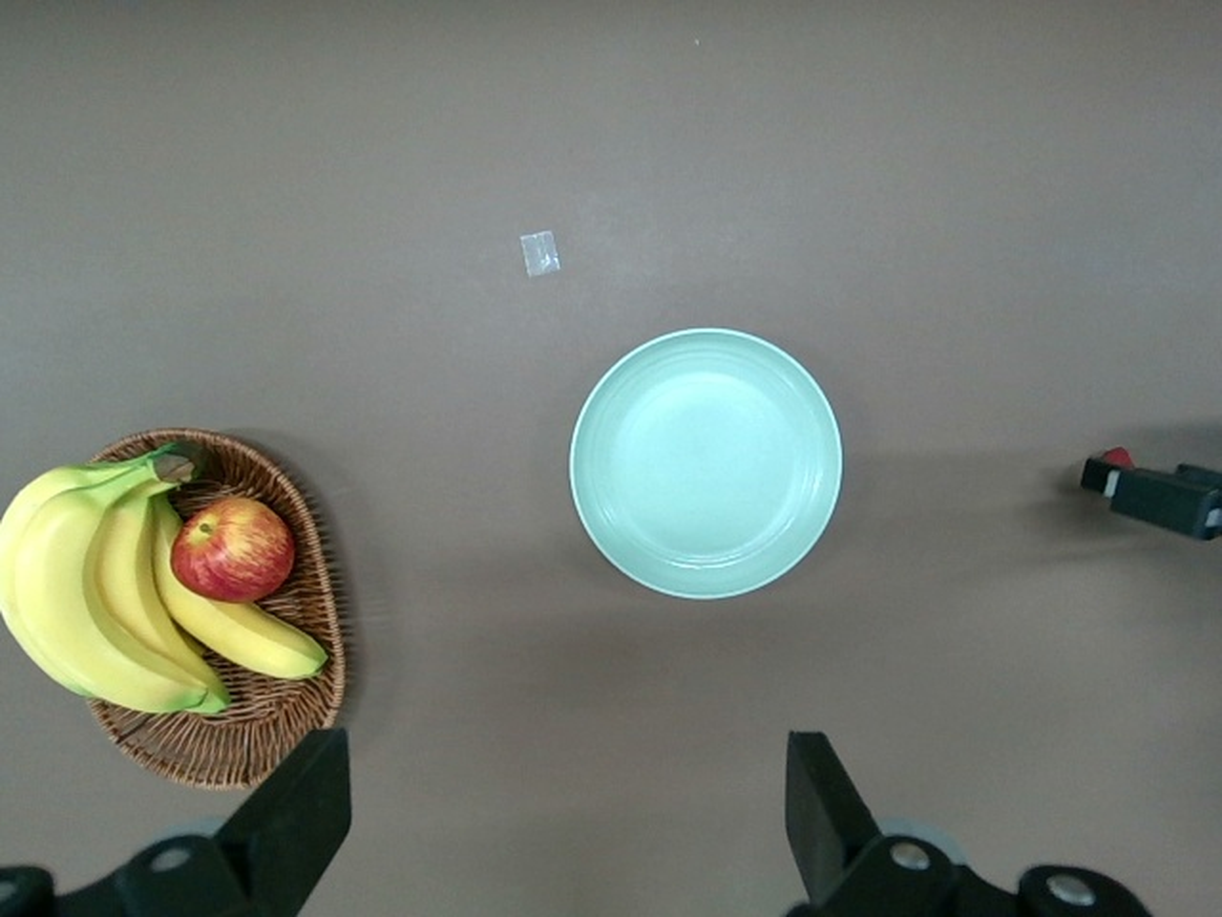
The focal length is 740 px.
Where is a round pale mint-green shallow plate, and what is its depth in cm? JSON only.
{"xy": [707, 438], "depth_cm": 55.6}
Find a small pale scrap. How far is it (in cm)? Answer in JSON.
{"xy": [541, 256], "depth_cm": 54.6}
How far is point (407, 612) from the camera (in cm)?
58.0
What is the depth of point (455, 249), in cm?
54.6
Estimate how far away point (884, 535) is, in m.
0.56
